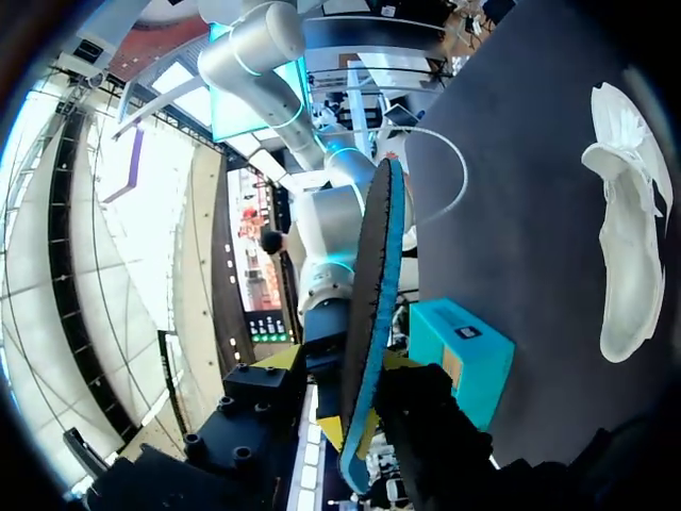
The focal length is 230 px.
distance from point (407, 100) to point (148, 236) (feet) = 17
depth at point (148, 236) (feet) = 11
point (471, 306)/point (242, 160) farther from lens = point (242, 160)
more remote of point (421, 175) and point (333, 102) = point (333, 102)
est. distance point (471, 306) to point (206, 163) (feet) = 22
camera-to-point (407, 100) distance (feet) = 7
point (206, 163) z distance from camera (feet) = 16
